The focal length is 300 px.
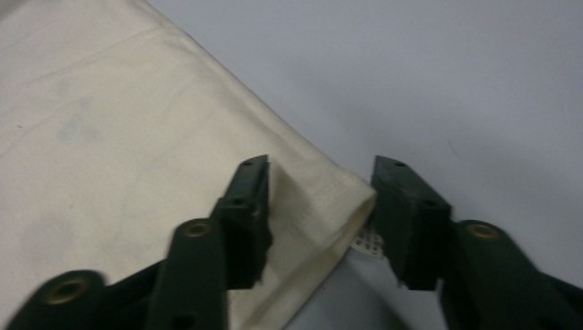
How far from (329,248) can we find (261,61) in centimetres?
10.1

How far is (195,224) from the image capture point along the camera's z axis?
0.231 ft

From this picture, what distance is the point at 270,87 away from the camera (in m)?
0.141

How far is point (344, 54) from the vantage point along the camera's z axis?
0.472 ft

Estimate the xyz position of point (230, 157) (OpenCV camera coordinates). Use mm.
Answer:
(-26, -3, 127)

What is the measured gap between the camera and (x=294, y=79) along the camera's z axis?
0.464 ft

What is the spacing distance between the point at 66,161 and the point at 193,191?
70 millimetres

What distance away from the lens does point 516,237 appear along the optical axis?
10.0 cm

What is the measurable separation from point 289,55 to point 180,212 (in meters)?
0.091

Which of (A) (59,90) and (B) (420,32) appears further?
(A) (59,90)

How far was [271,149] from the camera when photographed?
11.8cm

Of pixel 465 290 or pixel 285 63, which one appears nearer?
pixel 465 290

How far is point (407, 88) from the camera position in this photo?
0.130m

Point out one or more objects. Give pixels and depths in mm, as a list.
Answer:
- cloth (125, 138): 141 mm

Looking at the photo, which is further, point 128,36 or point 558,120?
point 128,36

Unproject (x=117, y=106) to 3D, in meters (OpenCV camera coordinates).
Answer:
(-0.088, -0.030, 0.151)

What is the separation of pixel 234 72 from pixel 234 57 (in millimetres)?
10

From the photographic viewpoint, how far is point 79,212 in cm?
12.8
